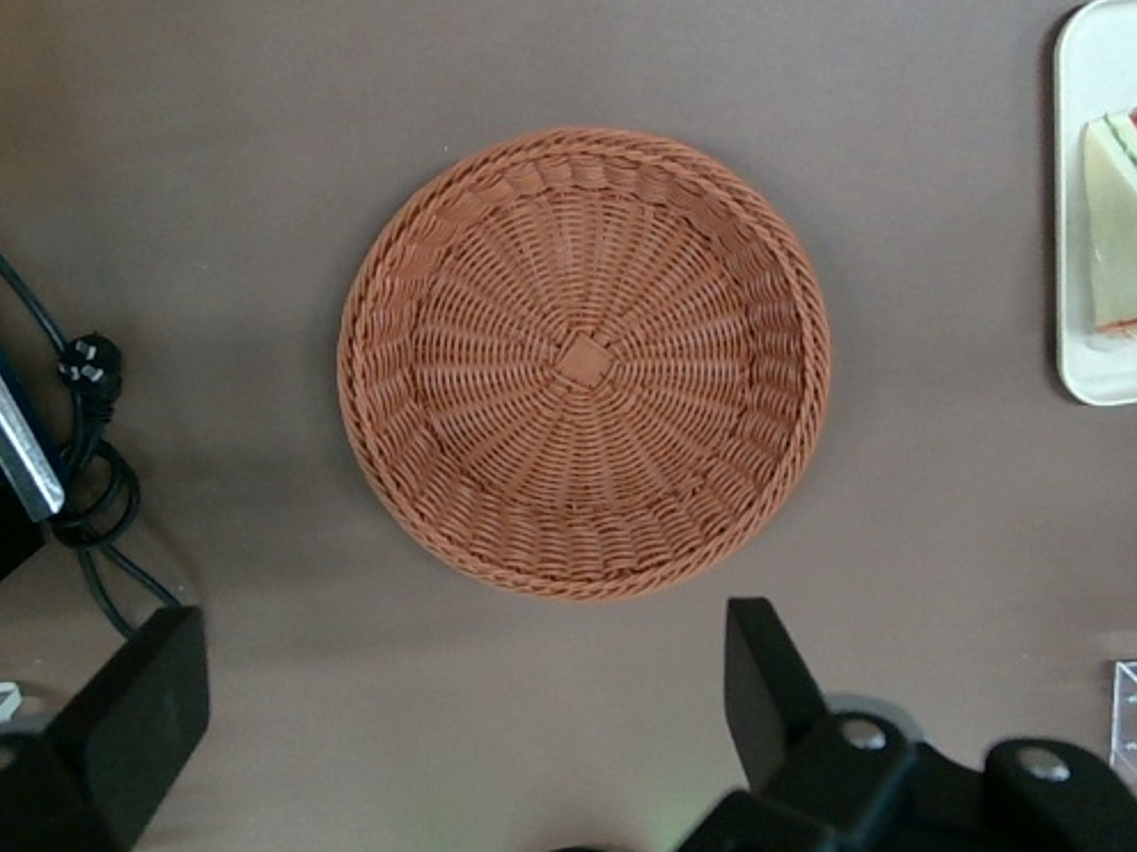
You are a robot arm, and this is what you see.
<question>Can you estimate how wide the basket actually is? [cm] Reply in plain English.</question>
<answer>The basket: about 29.3cm.</answer>
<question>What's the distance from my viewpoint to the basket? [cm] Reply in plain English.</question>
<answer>It's about 56.9cm away.</answer>
